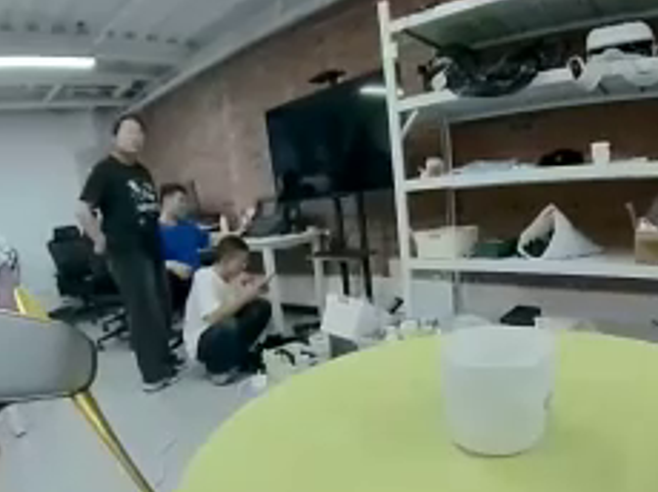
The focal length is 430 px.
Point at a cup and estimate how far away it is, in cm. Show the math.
Location: (496, 387)
Endpoints: (442, 389), (553, 389)
Apparent size = 553 − 442 = 111 px
Actual size ≈ 9.6 cm
Distance = focal length × actual size / apparent size = 430 × 9.6 / 111 = 37.2 cm
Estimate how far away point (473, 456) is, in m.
0.376
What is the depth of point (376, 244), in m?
3.483
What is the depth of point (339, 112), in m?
2.843
